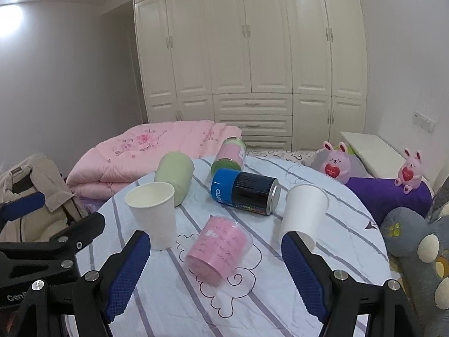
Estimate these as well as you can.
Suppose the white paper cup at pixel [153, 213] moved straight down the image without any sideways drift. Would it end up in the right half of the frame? No
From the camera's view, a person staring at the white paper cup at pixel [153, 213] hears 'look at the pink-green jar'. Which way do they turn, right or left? Right
